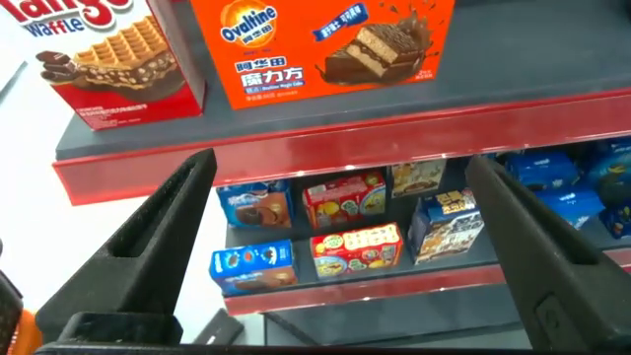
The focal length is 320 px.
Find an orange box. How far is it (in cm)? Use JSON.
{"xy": [299, 49], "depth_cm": 21.9}
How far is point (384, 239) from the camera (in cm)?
51.4
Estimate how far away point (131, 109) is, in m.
0.24
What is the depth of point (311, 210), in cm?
57.8
